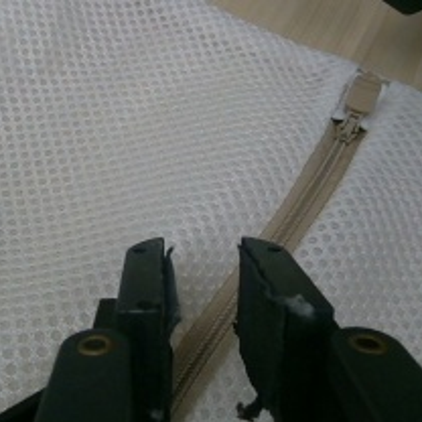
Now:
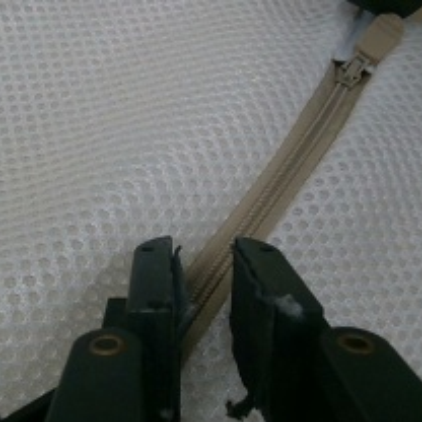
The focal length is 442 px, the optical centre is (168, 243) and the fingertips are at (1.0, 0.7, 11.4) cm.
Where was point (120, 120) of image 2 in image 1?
[145, 174]
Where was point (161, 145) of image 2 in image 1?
[181, 198]
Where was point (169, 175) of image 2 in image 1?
[189, 224]
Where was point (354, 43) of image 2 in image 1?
[345, 101]
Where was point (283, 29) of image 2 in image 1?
[287, 92]
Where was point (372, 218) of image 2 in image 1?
[369, 259]
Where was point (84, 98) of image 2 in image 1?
[112, 152]
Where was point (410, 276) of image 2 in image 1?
[403, 313]
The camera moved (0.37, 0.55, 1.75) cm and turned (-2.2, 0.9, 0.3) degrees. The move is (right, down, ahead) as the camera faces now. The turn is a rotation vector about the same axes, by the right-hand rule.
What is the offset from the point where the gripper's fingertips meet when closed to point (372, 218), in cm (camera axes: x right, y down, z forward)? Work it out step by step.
Match in image 1: (369, 259)
Lens distortion: small
With the camera's turn undone = (369, 259) rotated by (2.2, -0.9, -0.3) degrees = (361, 241)
Parallax in y = 241 − 218 = 23 px
Pixels from centre = 241 − 243 = -2 px
Depth = (focal length × move down − pixels from centre × move ahead) / parallax = (442 × 0.55 − (-2) × 1.75) / 23 = (243.1 − (-3.5)) / 23 = 246.6 / 23 = 10.7 cm
Right of the camera = (x − centre x) × depth / focal length = (372 − 168) × 10.7 / 442 = 4.9 cm
Down from the camera = (y − centre y) × depth / focal length = (218 − 243) × 10.7 / 442 = -0.6 cm
From the fingertips = (right, down, depth) − fingertips = (4.9, -0.6, 10.7) − (1.0, 0.7, 11.4) = (3.9, -1.3, -0.7) cm
Between the fingers? maybe
